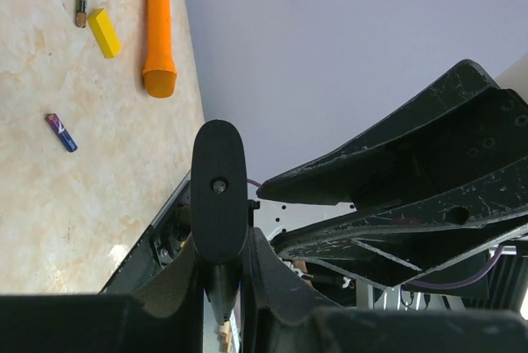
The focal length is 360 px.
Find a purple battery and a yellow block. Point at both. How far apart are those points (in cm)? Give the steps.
Purple battery: at (56, 124), depth ~ 34.5 cm
Yellow block: at (100, 22), depth ~ 40.5 cm
Offset in the image plane ~ 12.9 cm
Depth offset = 40.5 - 34.5 = 6.0 cm
Total distance = sqrt(offset in the image plane**2 + depth offset**2) = sqrt(12.9**2 + 6.0**2) = 14.2 cm
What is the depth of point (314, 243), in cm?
17.1
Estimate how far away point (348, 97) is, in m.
0.763
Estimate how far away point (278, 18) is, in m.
0.719
